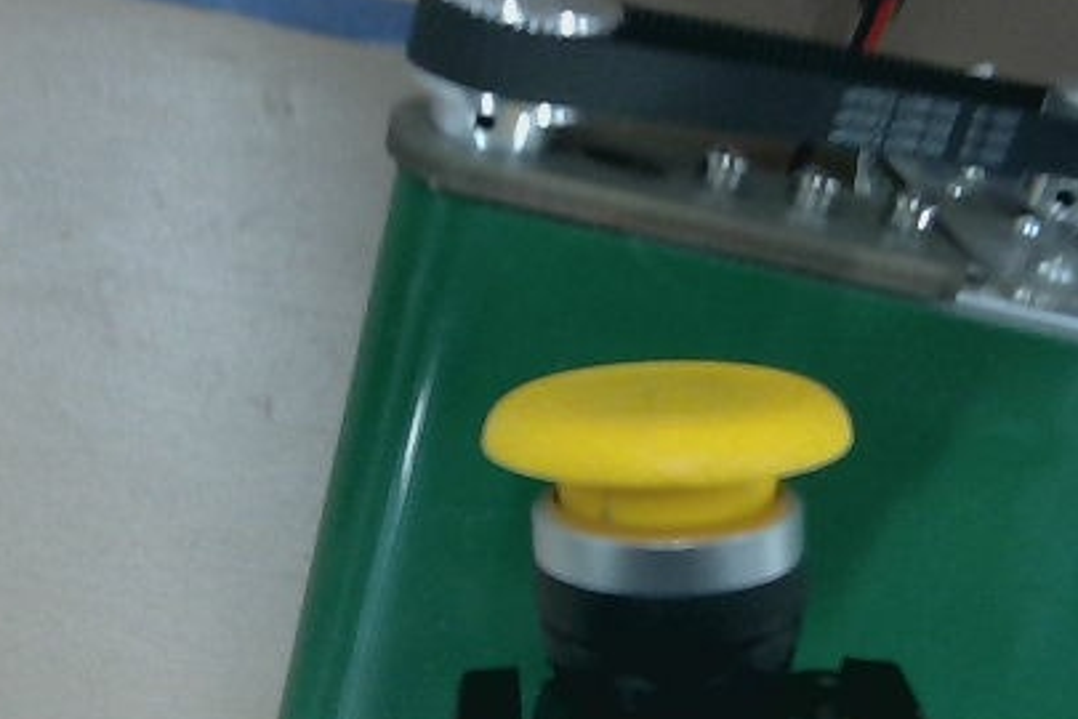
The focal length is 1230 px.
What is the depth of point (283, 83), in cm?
22.9
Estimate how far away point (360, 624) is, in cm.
19.3
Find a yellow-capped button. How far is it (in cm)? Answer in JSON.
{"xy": [653, 448], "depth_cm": 13.5}
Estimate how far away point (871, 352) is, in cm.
17.7
